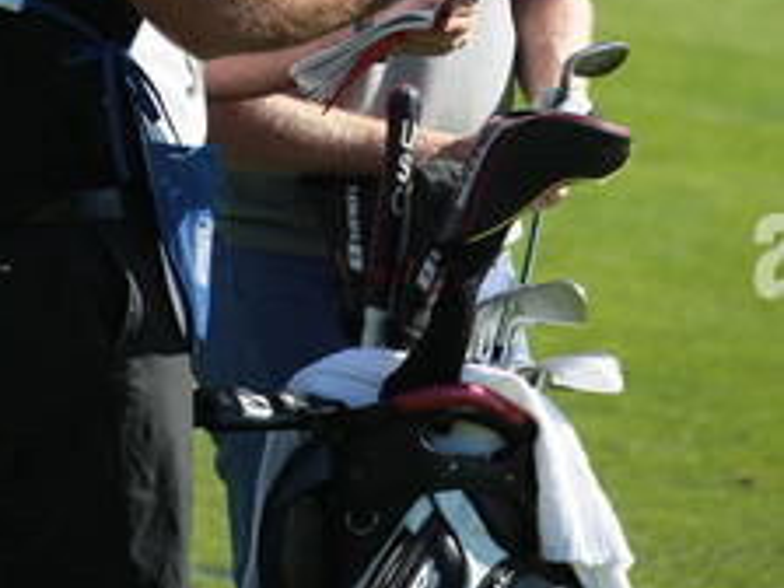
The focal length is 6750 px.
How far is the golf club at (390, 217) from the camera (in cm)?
1014.8
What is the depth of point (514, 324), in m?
10.117
